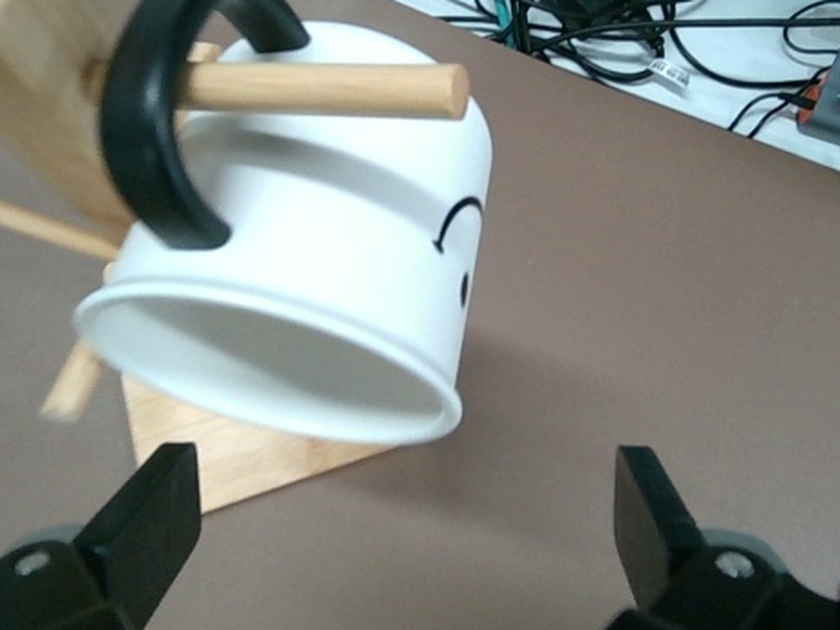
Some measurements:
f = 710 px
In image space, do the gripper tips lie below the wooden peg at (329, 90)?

yes

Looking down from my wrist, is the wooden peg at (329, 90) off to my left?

yes

